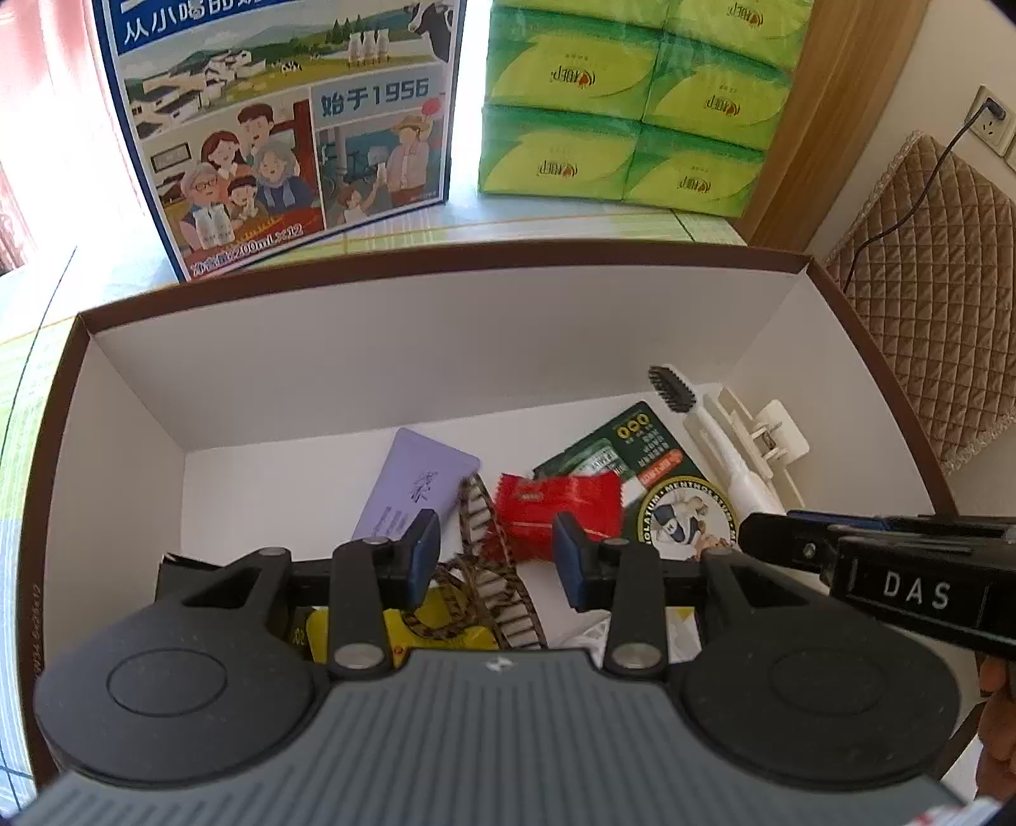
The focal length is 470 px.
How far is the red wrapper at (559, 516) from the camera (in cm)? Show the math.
True size ≈ 5.5 cm
Endpoints: (499, 518), (621, 514)
Apparent size = √((621 − 499)² + (518 − 514)²) = 122 px
Depth = focal length × true size ÷ apparent size = 470 × 5.5 ÷ 122 = 21.2 cm
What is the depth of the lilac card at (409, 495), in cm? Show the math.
True size ≈ 3.8 cm
Endpoints: (376, 481), (449, 512)
Apparent size = √((449 − 376)² + (512 − 481)²) = 79 px
Depth = focal length × true size ÷ apparent size = 470 × 3.8 ÷ 79 = 22.6 cm
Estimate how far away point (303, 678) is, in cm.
5.2
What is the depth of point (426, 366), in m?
0.211
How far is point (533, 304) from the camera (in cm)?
19.2
